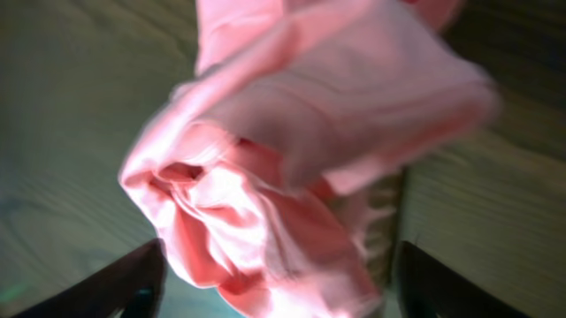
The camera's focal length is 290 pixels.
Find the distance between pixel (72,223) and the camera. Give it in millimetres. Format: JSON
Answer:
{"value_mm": 277}
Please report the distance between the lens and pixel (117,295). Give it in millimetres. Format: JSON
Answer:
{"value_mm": 67}
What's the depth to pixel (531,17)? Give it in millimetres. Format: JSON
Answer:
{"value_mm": 149}
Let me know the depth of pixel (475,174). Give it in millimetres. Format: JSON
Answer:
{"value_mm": 170}
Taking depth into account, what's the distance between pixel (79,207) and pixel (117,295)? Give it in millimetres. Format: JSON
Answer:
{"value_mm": 254}
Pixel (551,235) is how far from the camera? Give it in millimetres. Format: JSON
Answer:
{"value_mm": 164}
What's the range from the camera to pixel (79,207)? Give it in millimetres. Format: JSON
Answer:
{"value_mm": 270}
